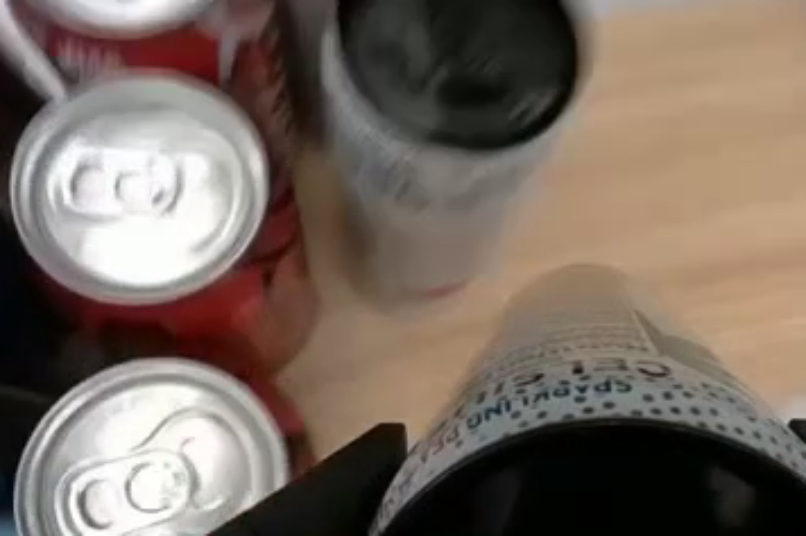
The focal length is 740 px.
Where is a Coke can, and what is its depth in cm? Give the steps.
Pixel: (143, 182)
Endpoints: (102, 82), (196, 341)
Size in pixels = sqrt((196 - 102)**2 + (341 - 82)**2) = 276 px
Real size ~ 6.3 cm
Distance = focal length * real size / size in pixels = 740 * 6.3 / 276 = 16.9 cm
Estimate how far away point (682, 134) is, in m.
0.334
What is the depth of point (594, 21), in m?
0.338
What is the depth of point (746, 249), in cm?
32.9
